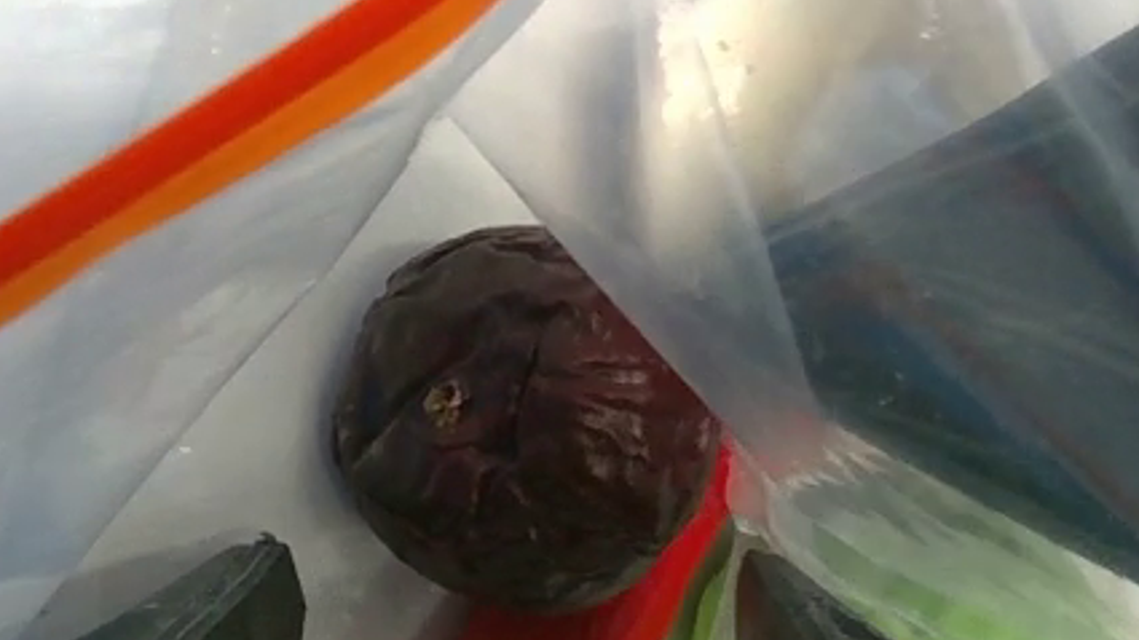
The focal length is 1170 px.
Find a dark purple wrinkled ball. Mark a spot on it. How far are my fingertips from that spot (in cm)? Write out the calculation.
Where the fingertips would meet: at (512, 571), depth ≈ 14.9 cm
Dark purple wrinkled ball: at (521, 435), depth ≈ 14.8 cm
Ahead = object depth - fingertip depth = 14.8 - 14.9 = -0.1 cm
Right of the fingertips ≈ 0.1 cm
Down from the fingertips ≈ -1.7 cm
Straight-line distance = sqrt(ahead^2 + right^2 + down^2) = sqrt((-0.1)^2 + 0.1^2 + (-1.7)^2) = 1.7 cm
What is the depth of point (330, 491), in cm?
16.6
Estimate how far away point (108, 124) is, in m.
0.137
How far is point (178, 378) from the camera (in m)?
0.146
